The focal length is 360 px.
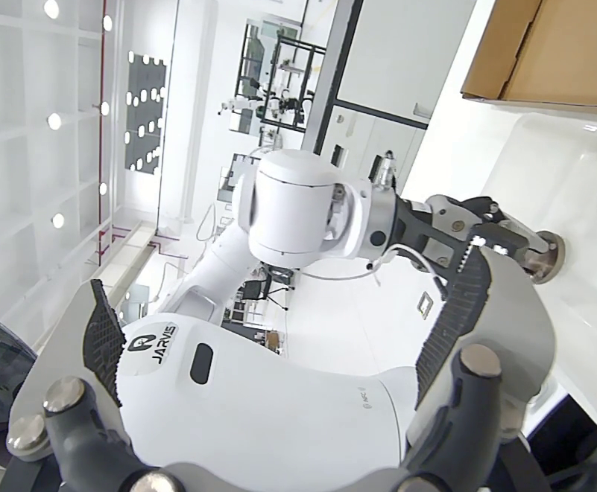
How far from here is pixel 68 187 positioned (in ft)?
17.184

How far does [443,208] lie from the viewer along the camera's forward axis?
330 millimetres

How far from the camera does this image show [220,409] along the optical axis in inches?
15.50

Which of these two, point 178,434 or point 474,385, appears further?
point 178,434

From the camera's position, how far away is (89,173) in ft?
18.936

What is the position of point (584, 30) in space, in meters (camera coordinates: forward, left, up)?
(0.472, -0.386, 0.292)

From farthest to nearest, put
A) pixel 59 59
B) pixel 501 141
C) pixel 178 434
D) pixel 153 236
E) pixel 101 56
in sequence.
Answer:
pixel 153 236 > pixel 101 56 > pixel 59 59 > pixel 501 141 > pixel 178 434

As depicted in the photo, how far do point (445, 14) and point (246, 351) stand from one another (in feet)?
3.485

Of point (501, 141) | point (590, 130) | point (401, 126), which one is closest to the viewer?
point (590, 130)

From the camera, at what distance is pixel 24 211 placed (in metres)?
4.480

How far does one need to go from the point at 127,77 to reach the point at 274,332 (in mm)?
4692

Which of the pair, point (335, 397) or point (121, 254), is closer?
point (335, 397)

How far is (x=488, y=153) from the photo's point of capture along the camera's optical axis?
636mm

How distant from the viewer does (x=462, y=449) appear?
59 mm

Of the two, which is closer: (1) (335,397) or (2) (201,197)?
(1) (335,397)

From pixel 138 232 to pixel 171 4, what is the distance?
3735 millimetres

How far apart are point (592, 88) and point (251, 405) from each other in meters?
0.582

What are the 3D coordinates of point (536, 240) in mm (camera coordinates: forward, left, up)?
(331, -219, 5)

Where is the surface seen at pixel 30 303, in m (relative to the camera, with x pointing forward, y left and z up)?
(4.813, 3.799, -0.812)

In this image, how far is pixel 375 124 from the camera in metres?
1.074

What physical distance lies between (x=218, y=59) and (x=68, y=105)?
89.62 inches

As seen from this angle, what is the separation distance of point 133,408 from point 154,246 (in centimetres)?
661.3

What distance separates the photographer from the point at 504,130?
1.979 feet
